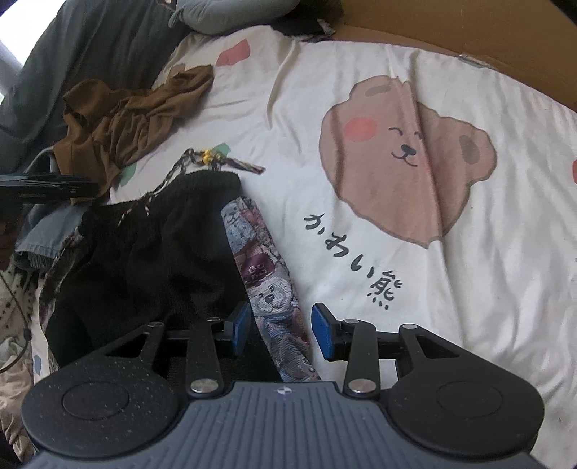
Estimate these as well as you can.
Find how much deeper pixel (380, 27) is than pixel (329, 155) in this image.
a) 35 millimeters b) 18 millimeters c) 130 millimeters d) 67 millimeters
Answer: c
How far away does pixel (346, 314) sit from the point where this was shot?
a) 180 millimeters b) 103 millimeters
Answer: a
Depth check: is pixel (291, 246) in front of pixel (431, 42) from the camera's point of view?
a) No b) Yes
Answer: b
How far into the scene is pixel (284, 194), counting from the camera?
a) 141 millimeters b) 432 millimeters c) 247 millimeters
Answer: c
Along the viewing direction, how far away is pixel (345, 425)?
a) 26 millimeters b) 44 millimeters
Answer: b
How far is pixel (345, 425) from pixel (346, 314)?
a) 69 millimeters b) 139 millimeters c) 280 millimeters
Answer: b
